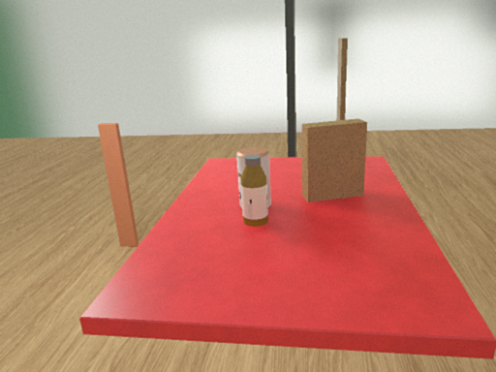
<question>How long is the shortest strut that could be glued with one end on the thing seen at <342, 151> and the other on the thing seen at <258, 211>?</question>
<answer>11.2cm.</answer>
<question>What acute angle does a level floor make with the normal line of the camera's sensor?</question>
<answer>20°.</answer>
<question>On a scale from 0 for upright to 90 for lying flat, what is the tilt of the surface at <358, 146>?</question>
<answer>0°.</answer>
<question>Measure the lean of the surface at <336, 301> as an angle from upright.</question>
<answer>90°.</answer>
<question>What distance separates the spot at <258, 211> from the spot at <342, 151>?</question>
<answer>22.7cm.</answer>
